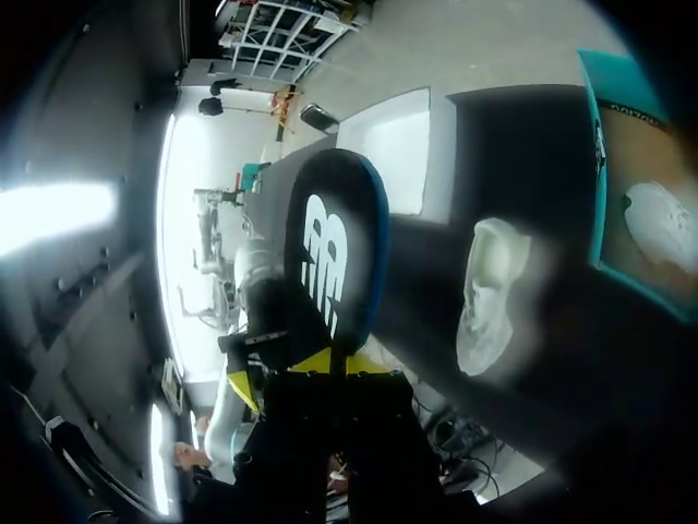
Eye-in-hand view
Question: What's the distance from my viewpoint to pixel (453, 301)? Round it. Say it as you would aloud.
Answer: Forty-five centimetres.

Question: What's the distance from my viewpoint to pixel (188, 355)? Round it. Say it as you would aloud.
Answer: Four hundred seven centimetres.

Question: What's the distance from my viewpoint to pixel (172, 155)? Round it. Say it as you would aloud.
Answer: Three hundred sixteen centimetres.

